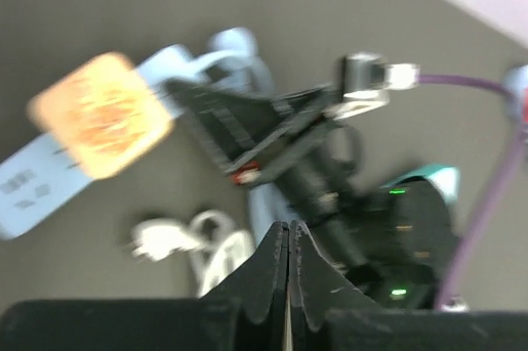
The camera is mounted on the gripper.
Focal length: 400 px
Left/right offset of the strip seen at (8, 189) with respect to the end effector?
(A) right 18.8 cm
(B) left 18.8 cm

(B)

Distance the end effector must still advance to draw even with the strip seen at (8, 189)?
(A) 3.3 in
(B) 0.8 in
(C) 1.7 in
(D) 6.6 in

(A)

